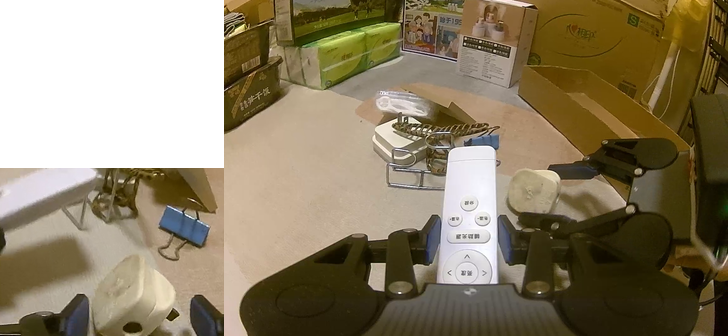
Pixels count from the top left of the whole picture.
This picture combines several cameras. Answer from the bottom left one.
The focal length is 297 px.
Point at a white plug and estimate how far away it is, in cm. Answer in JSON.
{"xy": [134, 304], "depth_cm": 12.4}
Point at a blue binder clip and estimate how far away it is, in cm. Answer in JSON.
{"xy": [184, 227], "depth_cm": 23.7}
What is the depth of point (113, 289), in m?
0.140
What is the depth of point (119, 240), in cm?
22.7
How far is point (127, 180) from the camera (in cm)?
25.1
